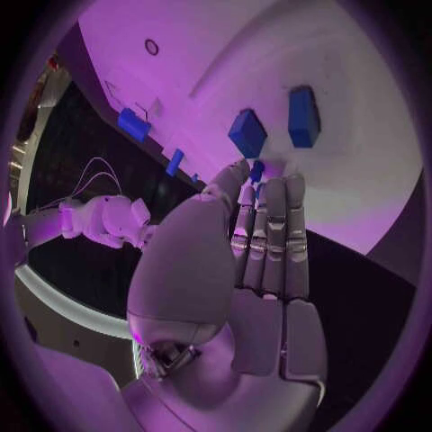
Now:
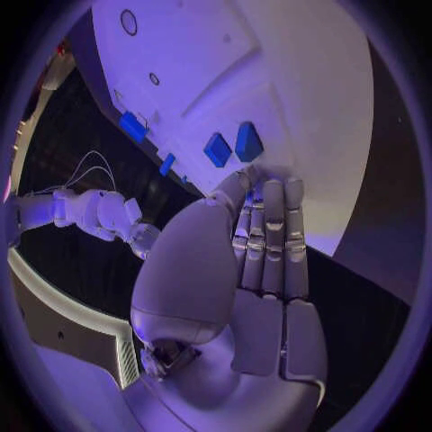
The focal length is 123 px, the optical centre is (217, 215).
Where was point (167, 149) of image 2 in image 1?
[174, 145]
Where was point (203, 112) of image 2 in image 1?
[226, 81]
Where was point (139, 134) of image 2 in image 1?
[140, 133]
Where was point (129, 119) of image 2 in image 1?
[127, 116]
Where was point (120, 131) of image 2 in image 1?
[123, 135]
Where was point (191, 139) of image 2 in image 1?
[204, 126]
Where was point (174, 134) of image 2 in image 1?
[181, 124]
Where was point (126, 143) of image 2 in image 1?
[130, 147]
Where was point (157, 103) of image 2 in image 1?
[157, 87]
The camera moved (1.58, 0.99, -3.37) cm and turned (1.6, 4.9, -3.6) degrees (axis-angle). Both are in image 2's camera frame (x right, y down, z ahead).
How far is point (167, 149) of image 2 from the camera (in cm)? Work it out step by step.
In image 1: (174, 145)
Lens distortion: too large to triangulate
Depth ~ 23.2 cm
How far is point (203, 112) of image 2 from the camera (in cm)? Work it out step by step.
In image 1: (226, 81)
Lens distortion: too large to triangulate
Depth ~ 9.1 cm
